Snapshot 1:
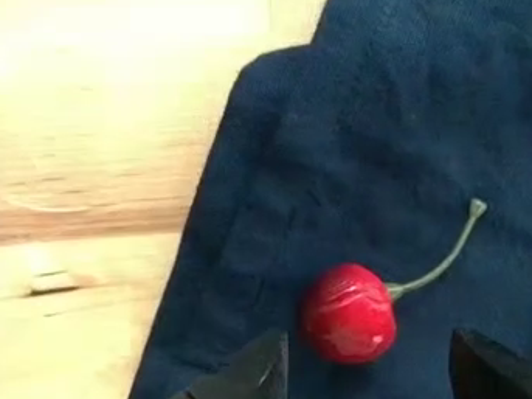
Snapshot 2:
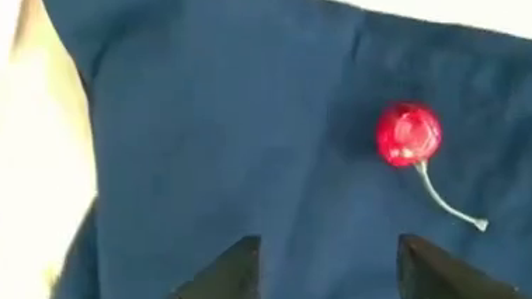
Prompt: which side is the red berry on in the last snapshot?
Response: Right

